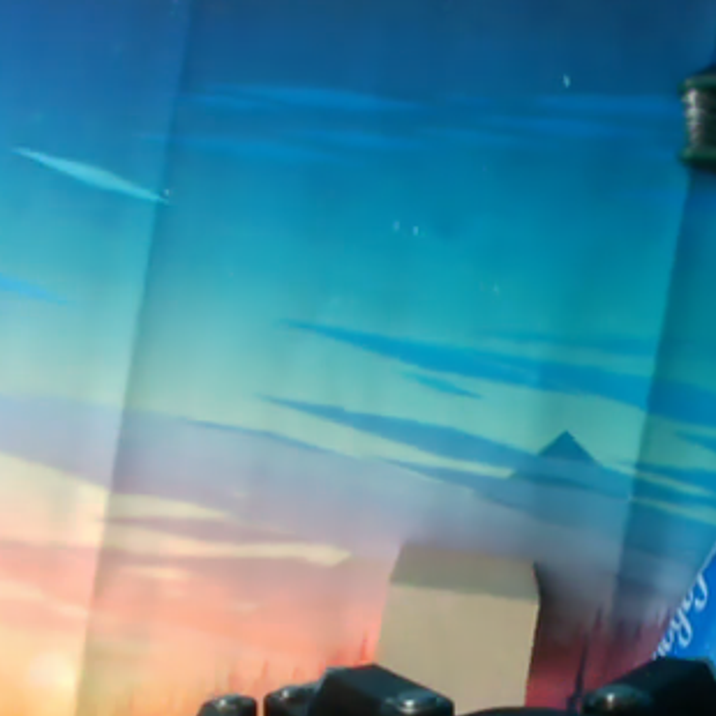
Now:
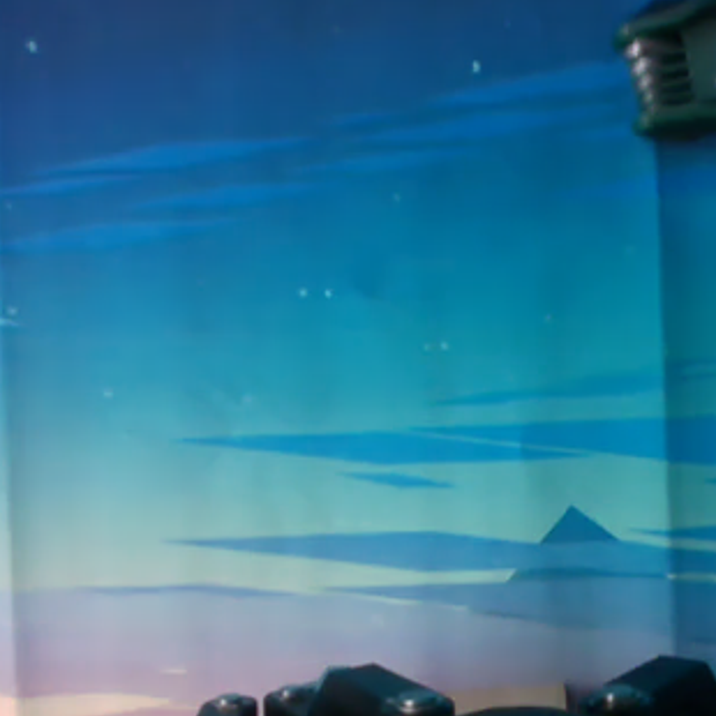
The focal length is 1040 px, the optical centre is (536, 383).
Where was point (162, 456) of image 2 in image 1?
[261, 329]
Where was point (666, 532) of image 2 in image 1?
[633, 464]
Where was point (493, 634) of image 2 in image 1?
[487, 515]
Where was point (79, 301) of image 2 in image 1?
[220, 195]
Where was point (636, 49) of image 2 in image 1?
[692, 97]
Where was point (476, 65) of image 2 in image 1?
[567, 80]
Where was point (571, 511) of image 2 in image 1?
[565, 435]
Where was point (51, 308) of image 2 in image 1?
[197, 196]
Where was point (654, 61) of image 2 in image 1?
[704, 109]
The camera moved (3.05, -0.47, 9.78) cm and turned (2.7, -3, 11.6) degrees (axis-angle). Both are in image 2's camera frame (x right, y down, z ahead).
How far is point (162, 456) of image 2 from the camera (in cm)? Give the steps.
In image 1: (261, 329)
Lens distortion: small
Corrected for the turn = (261, 329) rotated by (-2.7, 3, -11.6) degrees = (318, 428)
Shift in x = 318 - 162 = 156 px
Pixels from centre = 318 - 536 = -218 px
Depth = (focal length * move right - pixels from centre * move ahead) / shift = (1040 * 3.05 - (-218) * 9.78) / 156 = (3172 - (-2132.04)) / 156 = 5304.04 / 156 = 34.0 cm
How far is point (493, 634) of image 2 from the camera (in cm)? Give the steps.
In image 1: (487, 515)
Lens distortion: small
Corrected for the turn = (487, 515) rotated by (-2.7, 3, -11.6) degrees = (574, 566)
Shift in x = 574 - 493 = 81 px
Pixels from centre = 574 - 536 = 38 px
Depth = (focal length * move right - pixels from centre * move ahead) / shift = (1040 * 3.05 - 38 * 9.78) / 81 = (3172 - 371.64) / 81 = 2800.36 / 81 = 34.6 cm
